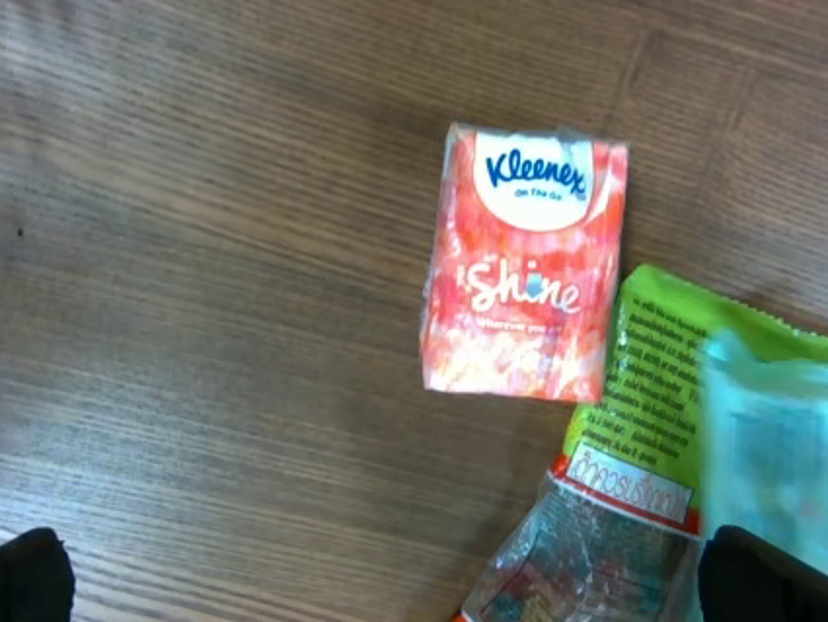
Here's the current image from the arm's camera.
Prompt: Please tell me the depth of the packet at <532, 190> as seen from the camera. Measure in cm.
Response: 17.0 centimeters.

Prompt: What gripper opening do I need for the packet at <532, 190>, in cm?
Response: 5.1 centimeters.

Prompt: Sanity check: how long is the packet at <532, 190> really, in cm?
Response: 7.3 centimeters.

